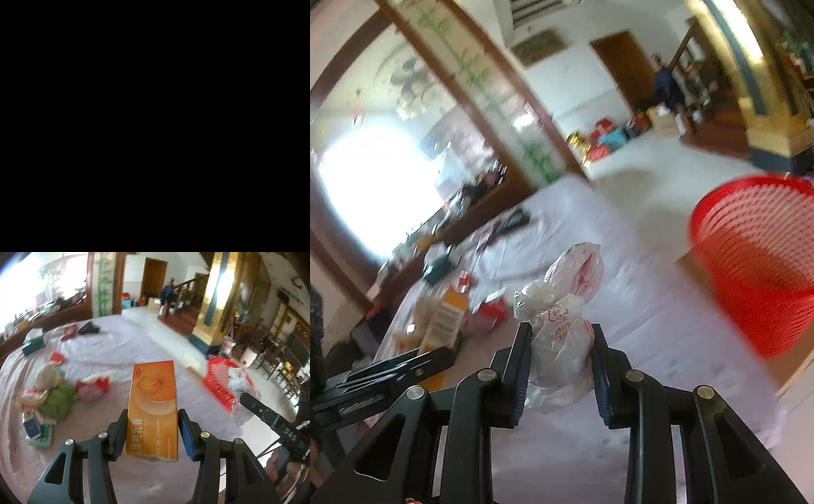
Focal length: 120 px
What's the straight distance from the spot at (58, 407) over to the orange medicine box @ (153, 404)? No need to be exact.
My estimate is 22 cm.

Are the camera and the spot at (178, 369) separated by more than 20 cm? (Y/N)
Y

Guess how far the green cloth @ (55, 401) is from the lens. No need to be exact.
It's 18 cm away.

Work out how far the pink-clothed table @ (135, 344) is from the camera's viewpoint. No need to be exact.
Approximately 43 cm.

How much farther than the orange medicine box @ (153, 404) is the spot at (207, 407) from the camera? No need to be exact.
Approximately 16 cm.

I'd like the distance from the camera to the spot at (122, 303). No need to be exact.
327 cm.

Camera-to-spot at (58, 407) range? No need to be exact.
Around 18 cm.

Estimate how far the pink-clothed table @ (135, 344) lies from the spot at (122, 303) in the physical scene. No need to be exact.
Roughly 389 cm in a straight line.

